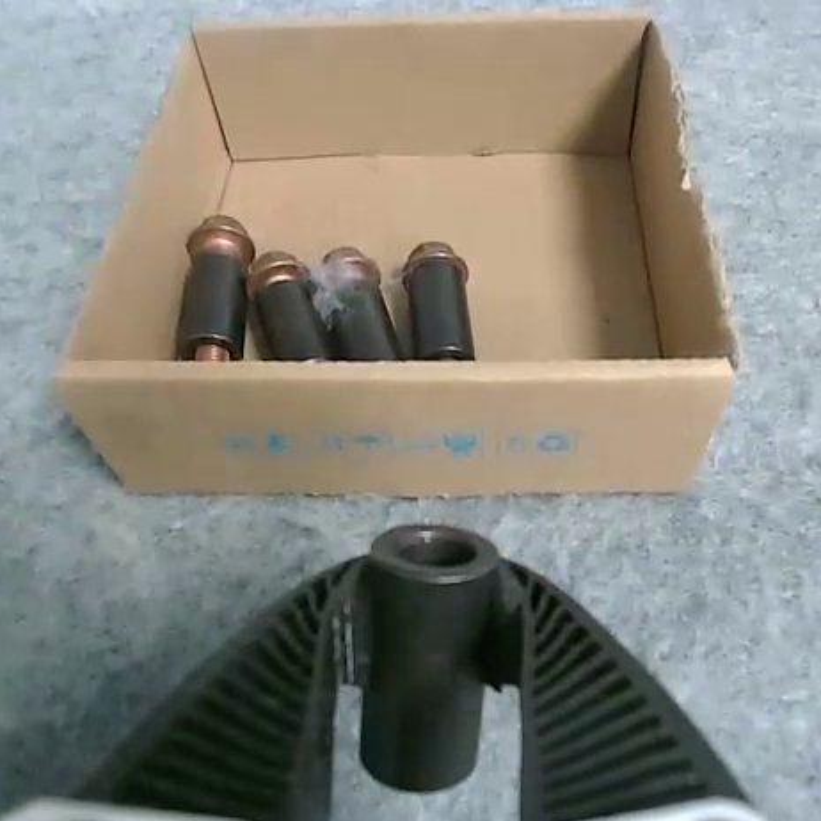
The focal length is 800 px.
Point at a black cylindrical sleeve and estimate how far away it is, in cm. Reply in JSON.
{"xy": [422, 683], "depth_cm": 11.7}
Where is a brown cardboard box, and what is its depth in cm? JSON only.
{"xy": [393, 429], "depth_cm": 18.8}
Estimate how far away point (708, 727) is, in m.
0.177
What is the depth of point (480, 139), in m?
0.291
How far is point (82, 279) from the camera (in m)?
0.264
